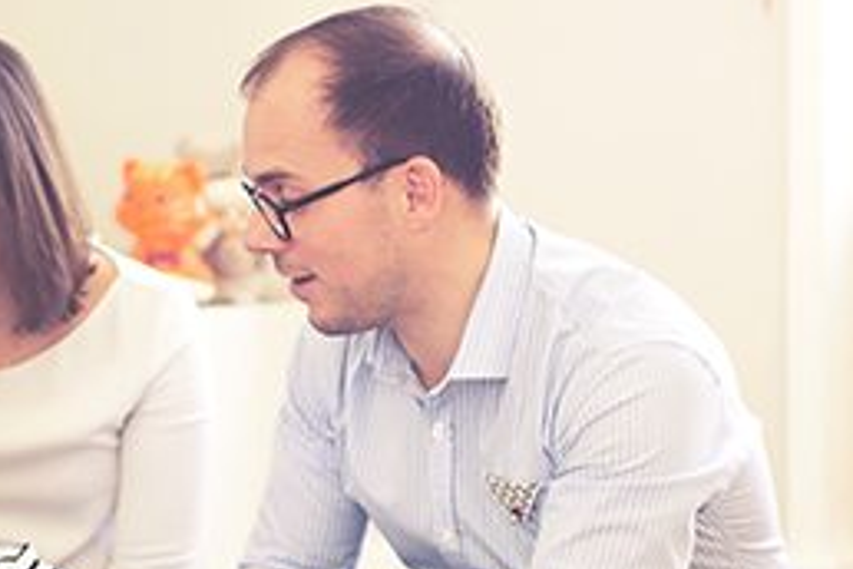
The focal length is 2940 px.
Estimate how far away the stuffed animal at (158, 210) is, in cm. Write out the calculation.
Edges: (179, 156), (179, 276)
Physical size ≈ 14.9 cm
Size in pixels = 276 − 156 = 120 px
Depth = focal length × physical size ÷ size in pixels = 2940 × 14.9 ÷ 120 = 365.1 cm
